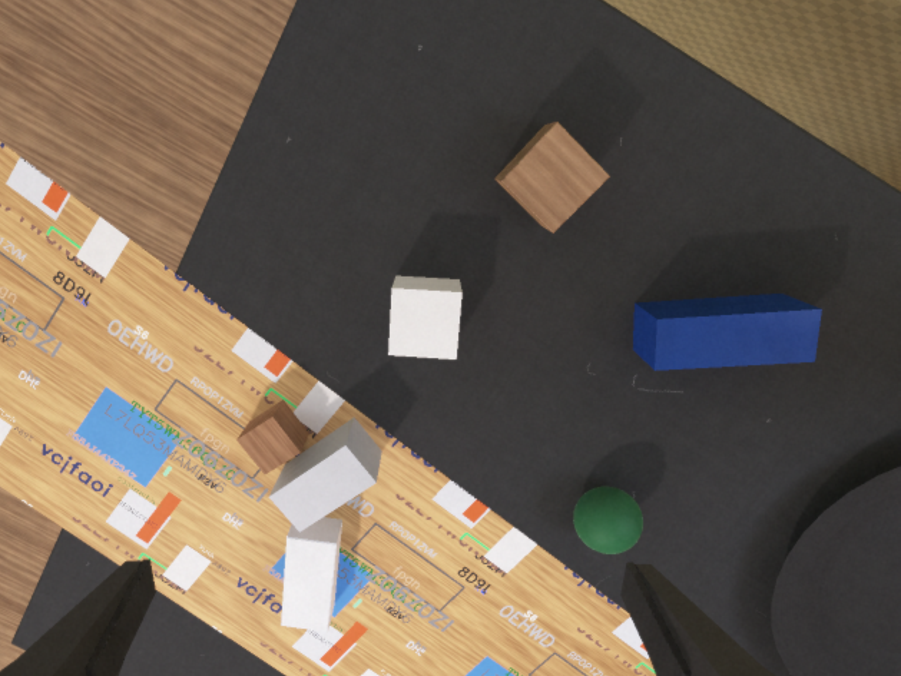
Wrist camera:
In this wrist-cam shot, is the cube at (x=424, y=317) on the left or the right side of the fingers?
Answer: right
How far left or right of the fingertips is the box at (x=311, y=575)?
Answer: left: 52 mm
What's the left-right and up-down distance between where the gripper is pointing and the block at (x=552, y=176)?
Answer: right: 85 mm, then up: 62 mm
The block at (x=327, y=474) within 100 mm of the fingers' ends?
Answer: no
